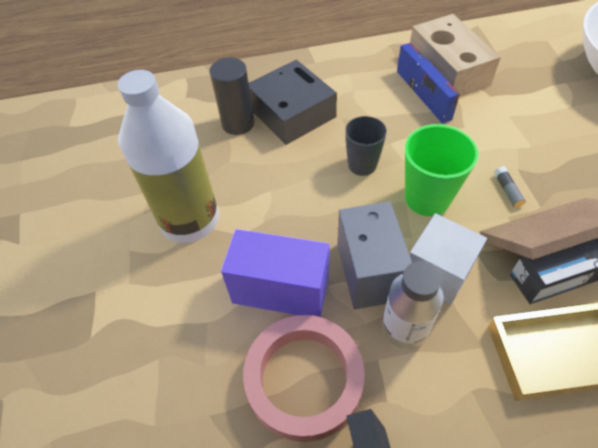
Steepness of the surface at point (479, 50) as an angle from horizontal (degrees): 1
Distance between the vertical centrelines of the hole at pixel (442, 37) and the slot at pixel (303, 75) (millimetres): 196
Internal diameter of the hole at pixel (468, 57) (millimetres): 22
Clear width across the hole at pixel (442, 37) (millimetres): 32
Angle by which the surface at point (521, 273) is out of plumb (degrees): 0
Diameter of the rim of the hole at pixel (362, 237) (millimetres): 9
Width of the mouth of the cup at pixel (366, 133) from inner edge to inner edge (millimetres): 44
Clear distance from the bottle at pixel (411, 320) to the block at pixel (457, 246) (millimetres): 22
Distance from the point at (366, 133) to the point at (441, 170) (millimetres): 96
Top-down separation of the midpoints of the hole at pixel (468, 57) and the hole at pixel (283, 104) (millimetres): 247
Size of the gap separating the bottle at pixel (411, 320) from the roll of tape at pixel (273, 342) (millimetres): 34
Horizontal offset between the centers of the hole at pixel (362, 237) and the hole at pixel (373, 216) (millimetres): 27
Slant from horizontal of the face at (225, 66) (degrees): 0
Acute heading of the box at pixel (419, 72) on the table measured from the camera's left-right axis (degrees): 67
